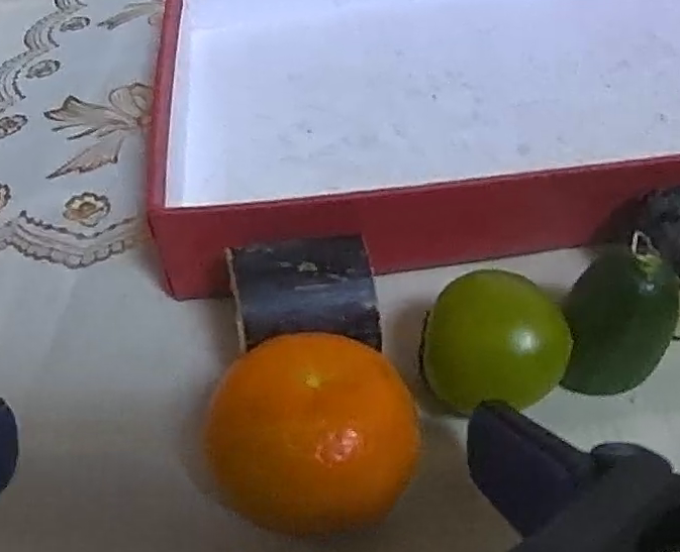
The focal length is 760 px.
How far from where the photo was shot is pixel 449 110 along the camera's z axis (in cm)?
27.1

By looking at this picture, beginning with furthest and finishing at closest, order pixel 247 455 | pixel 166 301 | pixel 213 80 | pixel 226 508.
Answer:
pixel 213 80, pixel 166 301, pixel 226 508, pixel 247 455

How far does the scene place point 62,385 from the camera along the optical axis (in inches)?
7.54

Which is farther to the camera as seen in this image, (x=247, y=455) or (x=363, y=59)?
(x=363, y=59)

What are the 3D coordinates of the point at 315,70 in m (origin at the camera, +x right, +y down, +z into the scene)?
(-0.009, -0.083, 0.297)

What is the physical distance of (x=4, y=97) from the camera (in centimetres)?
31.2

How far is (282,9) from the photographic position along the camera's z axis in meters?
0.333

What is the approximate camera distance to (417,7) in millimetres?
331

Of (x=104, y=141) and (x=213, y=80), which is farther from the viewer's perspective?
(x=213, y=80)

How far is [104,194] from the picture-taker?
252 mm

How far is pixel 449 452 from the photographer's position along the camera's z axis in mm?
172

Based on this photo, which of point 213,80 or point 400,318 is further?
point 213,80

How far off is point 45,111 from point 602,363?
24.4 centimetres

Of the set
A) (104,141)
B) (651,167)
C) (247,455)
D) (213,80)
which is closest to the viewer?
(247,455)

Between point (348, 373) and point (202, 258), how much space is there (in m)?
0.069

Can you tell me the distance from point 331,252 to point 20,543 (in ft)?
0.331

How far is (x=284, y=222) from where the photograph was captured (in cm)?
19.4

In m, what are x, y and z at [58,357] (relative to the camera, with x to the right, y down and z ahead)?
(-0.078, 0.024, 0.199)

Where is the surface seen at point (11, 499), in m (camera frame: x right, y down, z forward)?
(-0.078, 0.056, 0.165)

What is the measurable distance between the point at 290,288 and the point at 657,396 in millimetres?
97

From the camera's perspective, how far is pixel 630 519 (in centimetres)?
8.1

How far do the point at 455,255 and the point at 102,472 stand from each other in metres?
0.111

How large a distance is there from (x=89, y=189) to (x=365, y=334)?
132 millimetres
